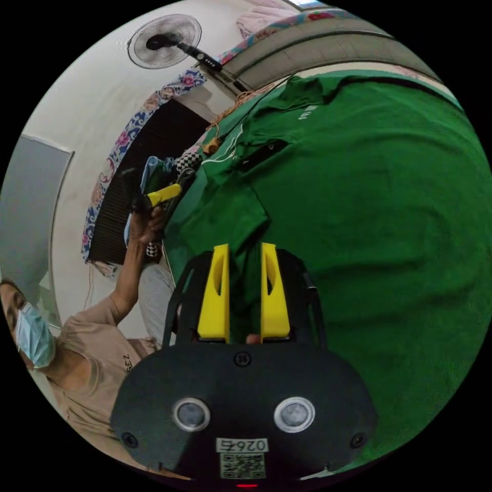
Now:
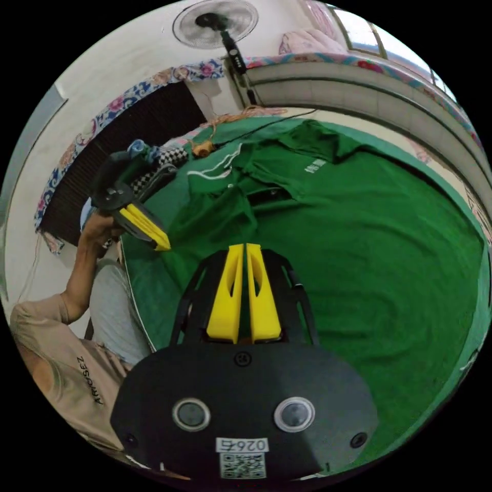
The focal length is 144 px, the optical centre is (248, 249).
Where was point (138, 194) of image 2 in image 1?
[168, 202]
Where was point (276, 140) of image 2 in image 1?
[268, 107]
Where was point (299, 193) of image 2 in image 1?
[294, 138]
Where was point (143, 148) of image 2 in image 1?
[158, 162]
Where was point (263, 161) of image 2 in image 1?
[260, 129]
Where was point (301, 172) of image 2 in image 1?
[295, 123]
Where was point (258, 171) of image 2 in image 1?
[257, 137]
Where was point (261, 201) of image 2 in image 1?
[263, 159]
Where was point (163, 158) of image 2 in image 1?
[179, 165]
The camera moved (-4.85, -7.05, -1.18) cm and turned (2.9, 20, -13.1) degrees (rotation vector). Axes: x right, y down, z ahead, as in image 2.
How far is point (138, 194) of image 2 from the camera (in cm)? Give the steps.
In image 1: (168, 202)
Lens distortion: too large to triangulate
Depth by eye ≈ 47.2 cm
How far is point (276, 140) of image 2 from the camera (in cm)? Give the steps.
In image 1: (268, 107)
Lens distortion: too large to triangulate
Depth by eye ≈ 36.6 cm
